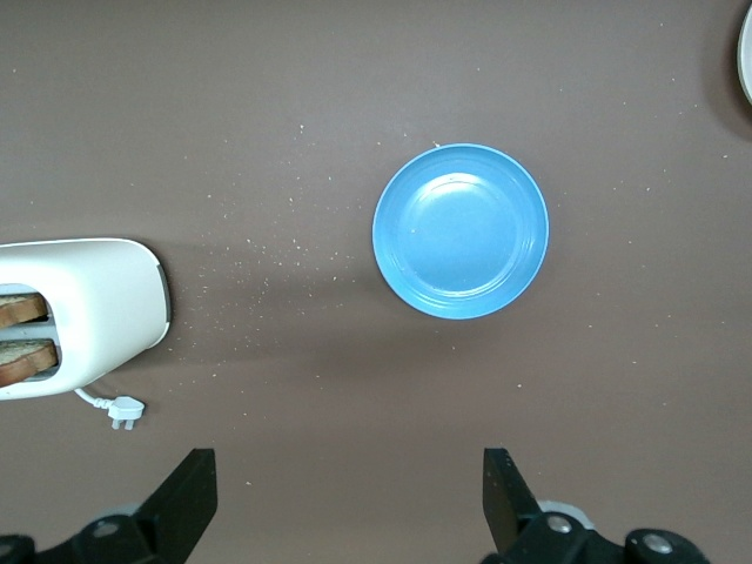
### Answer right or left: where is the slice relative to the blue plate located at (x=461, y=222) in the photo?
Left.

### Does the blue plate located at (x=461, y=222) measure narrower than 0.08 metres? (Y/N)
N.

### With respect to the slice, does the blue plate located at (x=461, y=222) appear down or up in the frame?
Up.

